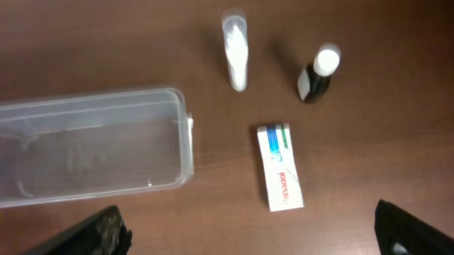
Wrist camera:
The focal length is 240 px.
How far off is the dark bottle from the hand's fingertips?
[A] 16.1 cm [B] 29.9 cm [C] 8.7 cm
B
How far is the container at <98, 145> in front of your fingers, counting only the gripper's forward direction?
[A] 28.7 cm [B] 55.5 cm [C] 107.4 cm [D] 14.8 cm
A
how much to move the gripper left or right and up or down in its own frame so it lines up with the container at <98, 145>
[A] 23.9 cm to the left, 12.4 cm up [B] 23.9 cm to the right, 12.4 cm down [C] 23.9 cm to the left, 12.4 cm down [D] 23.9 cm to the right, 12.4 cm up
C
